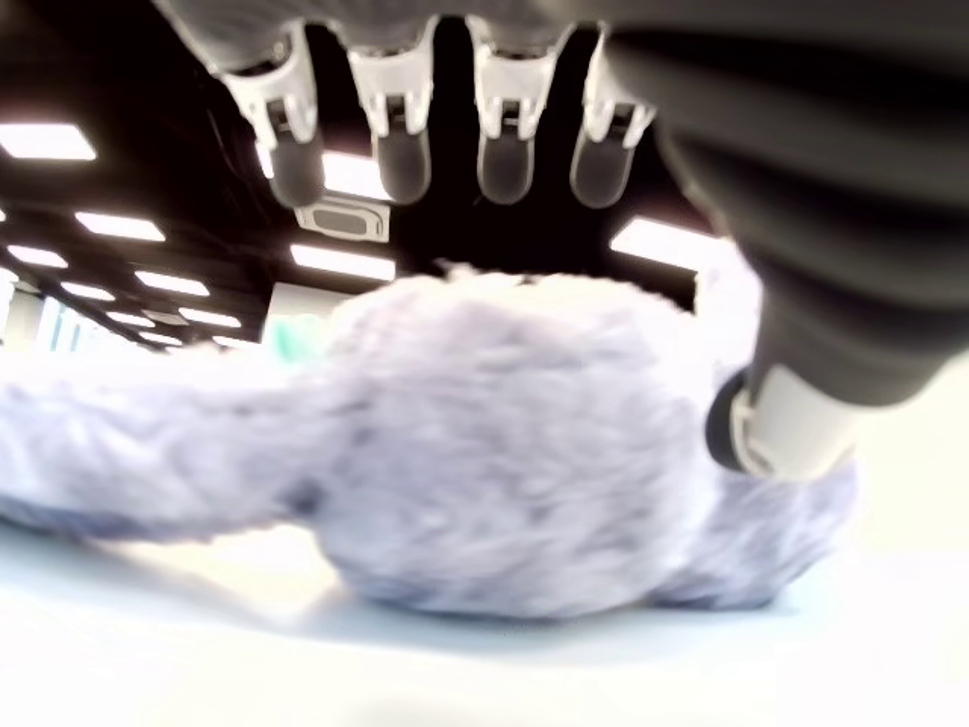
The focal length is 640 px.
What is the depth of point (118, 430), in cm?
9.2
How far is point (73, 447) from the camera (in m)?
0.087
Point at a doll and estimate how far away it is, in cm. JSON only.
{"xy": [515, 439], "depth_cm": 11.6}
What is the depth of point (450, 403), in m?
0.118
